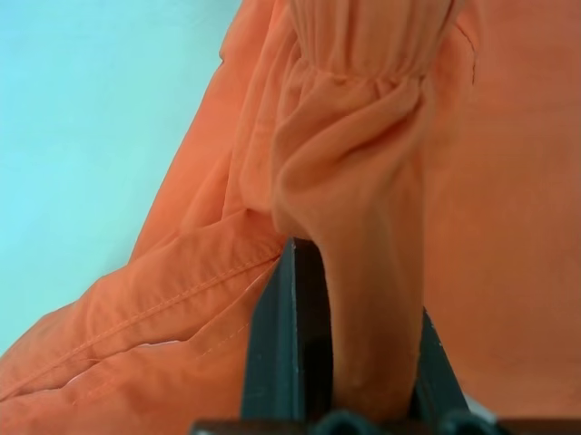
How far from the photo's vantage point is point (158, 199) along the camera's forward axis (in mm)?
133

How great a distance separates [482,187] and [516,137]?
0.024m

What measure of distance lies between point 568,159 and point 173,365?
0.152m

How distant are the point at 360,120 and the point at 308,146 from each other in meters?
0.011

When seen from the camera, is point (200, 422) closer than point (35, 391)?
Yes

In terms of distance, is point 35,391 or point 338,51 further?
point 35,391

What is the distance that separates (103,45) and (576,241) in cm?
28.0

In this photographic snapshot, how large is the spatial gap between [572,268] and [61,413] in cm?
17.0

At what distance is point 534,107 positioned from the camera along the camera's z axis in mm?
135

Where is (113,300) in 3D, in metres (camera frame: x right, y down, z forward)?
(-0.053, 0.025, 0.108)

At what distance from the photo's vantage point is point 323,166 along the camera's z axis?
2.67 inches

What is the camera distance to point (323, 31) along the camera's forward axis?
6.8 cm

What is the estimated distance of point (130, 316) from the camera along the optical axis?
0.105 meters

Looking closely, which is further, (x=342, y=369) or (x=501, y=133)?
(x=501, y=133)

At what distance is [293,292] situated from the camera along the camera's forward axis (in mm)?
64

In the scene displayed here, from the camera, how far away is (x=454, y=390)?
5.9cm

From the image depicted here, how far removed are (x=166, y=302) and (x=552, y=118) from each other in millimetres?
152

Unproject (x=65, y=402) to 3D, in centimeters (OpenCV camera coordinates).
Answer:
(-6.7, 5.6, 10.6)

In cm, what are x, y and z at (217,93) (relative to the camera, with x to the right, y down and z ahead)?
(-2.7, -4.8, 13.8)

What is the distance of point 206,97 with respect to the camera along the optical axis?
14.1 cm

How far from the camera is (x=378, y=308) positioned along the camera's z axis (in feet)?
0.201
